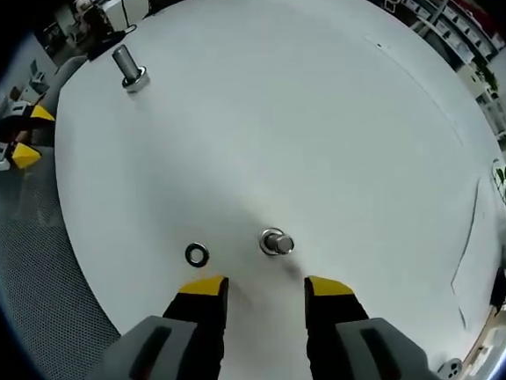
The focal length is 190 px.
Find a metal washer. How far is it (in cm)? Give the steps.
Location: (197, 255)
Edges: (187, 246), (206, 264)
Apparent size = √((206 − 187)² + (264 − 246)²) = 26 px
Actual size ≈ 2.0 cm
Depth = focal length × actual size ÷ apparent size = 190 × 2.0 ÷ 26 = 14.6 cm
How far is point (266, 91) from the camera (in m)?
0.170
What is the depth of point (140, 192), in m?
0.145
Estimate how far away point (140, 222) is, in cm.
13.9
